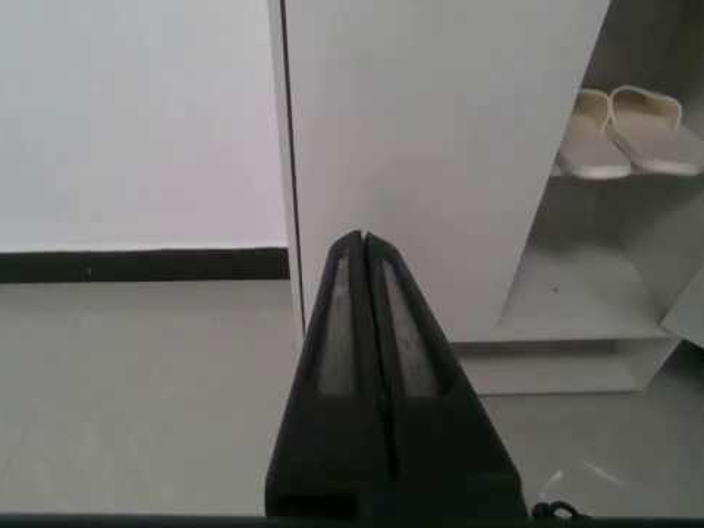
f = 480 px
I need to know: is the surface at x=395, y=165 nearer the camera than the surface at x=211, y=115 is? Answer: yes
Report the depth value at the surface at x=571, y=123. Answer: The camera is separated from the surface at x=571, y=123 by 48.0 cm.
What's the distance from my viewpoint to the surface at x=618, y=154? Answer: Looking through the camera, the surface at x=618, y=154 is about 43.6 cm away.
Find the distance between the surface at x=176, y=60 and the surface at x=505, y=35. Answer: As the crow flies, the surface at x=176, y=60 to the surface at x=505, y=35 is 35.6 cm.
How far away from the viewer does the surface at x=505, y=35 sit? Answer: Looking through the camera, the surface at x=505, y=35 is about 30.6 cm away.
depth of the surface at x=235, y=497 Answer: The distance between the lens and the surface at x=235, y=497 is 48.9 cm.
